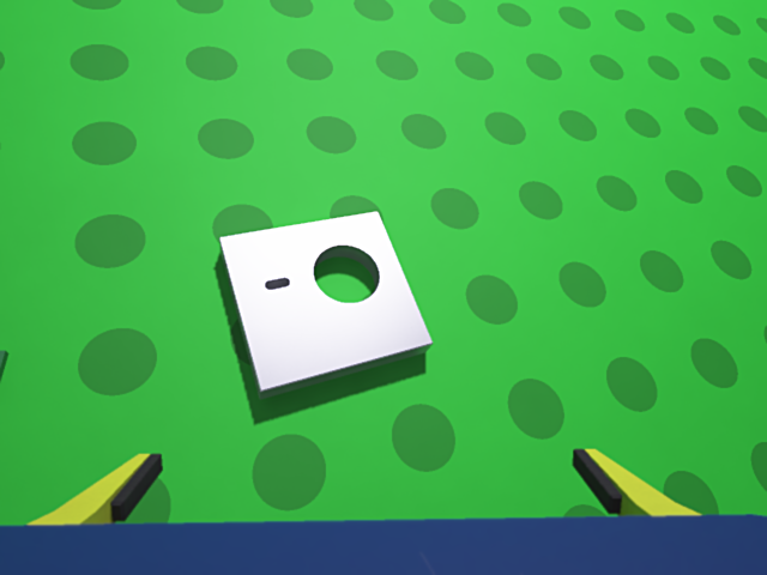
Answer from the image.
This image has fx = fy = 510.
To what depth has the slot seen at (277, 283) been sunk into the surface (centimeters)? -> 0.5 centimetres
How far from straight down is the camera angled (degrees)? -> 32 degrees
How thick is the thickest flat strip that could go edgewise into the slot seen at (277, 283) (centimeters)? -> 0.5 centimetres
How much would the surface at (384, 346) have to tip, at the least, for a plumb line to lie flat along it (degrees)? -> 90 degrees
